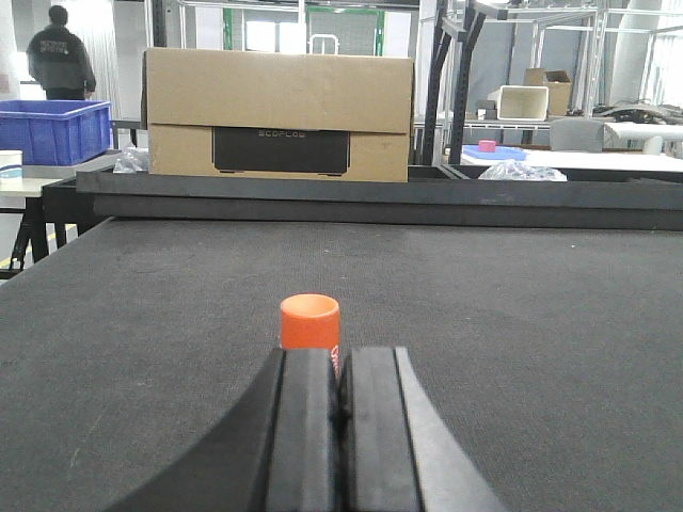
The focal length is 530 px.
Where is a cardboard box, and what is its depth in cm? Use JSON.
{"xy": [250, 114], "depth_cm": 88.7}
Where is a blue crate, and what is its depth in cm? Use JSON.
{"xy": [56, 132], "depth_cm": 137.0}
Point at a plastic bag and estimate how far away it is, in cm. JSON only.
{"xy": [508, 170], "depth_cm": 159.9}
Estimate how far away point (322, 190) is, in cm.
89.7
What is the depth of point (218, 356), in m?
0.470
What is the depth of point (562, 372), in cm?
45.5
